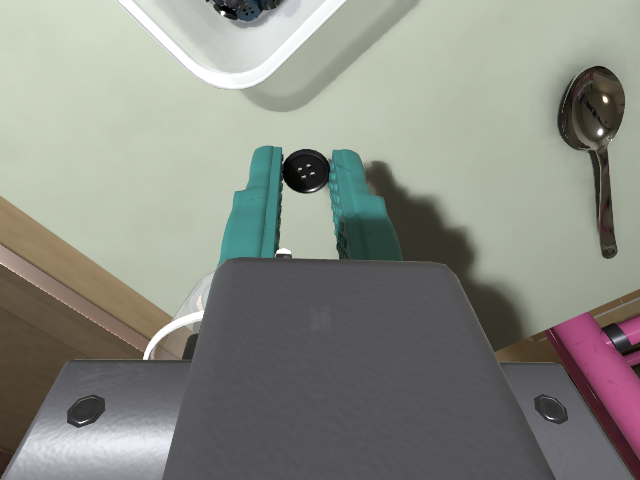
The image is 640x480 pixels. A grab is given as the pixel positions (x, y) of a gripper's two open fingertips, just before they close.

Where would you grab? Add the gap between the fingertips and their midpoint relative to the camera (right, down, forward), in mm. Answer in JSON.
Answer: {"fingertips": [[573, 171], [615, 155]], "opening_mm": 30, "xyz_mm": [206, -57, 302]}

